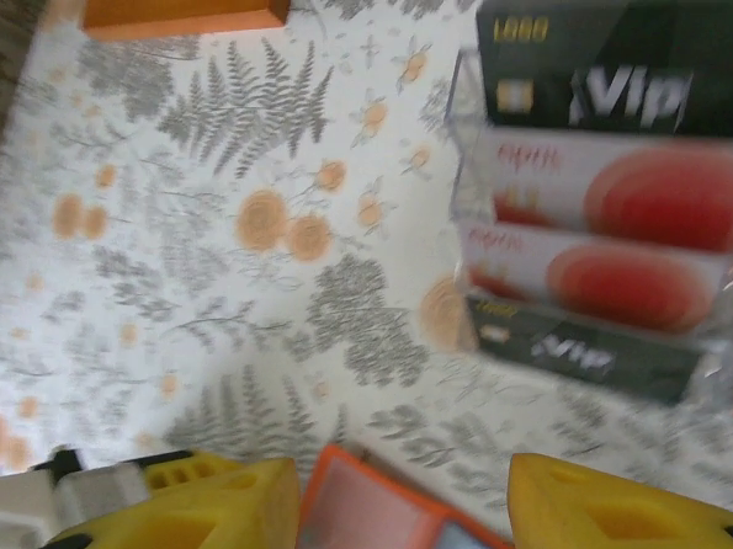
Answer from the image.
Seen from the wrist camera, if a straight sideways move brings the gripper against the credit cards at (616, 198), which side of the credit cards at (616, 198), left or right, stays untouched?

Right.

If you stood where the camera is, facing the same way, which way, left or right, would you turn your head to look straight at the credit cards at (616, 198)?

Right.

